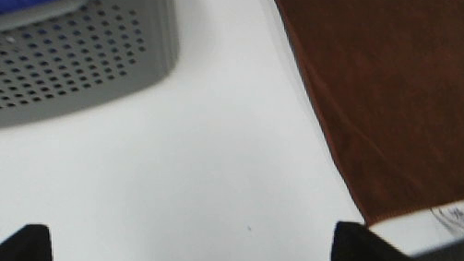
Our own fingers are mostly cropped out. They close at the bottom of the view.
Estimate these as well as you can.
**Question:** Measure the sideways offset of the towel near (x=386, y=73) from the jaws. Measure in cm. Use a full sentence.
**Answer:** Relative to the jaws, the side-to-side position of the towel near (x=386, y=73) is 17.5 cm right.

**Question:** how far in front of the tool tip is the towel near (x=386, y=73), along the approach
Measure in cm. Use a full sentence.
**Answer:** The approach-axis offset between the TCP and the towel near (x=386, y=73) is 29.0 cm.

